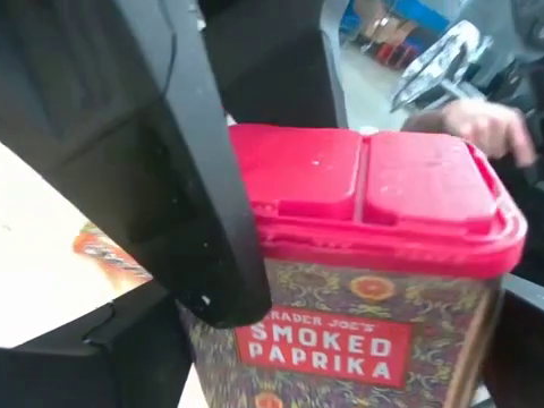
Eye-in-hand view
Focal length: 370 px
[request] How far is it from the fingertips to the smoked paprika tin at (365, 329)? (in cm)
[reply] The distance from the fingertips to the smoked paprika tin at (365, 329) is 3.6 centimetres.
